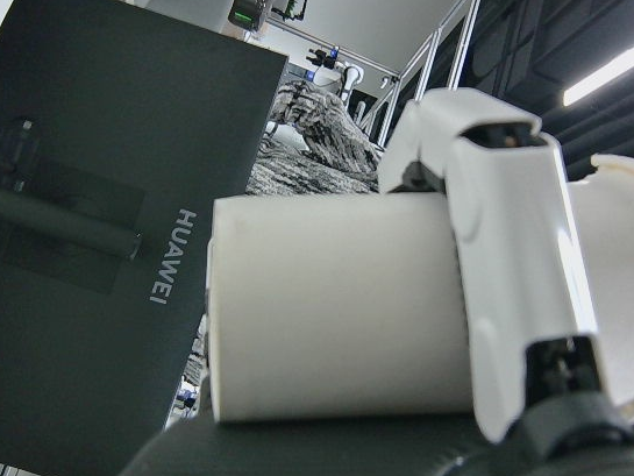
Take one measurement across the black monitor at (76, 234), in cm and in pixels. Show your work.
Actual span ≈ 51.4 cm
Edge pixels: (2, 462), (149, 12)
Apparent span = √((149 - 2)² + (462 - 12)²) = 473 px
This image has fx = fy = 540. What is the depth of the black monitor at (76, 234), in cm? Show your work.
Distance = focal length · actual span / apparent span = 540 · 51.4 / 473 = 58.7 cm
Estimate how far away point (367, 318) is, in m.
0.10
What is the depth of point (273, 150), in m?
1.23
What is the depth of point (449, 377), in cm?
10.1
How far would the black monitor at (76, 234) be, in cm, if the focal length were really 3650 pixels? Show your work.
Distance = focal length · actual span / apparent span = 3650 · 51.4 / 473 = 396.6 cm
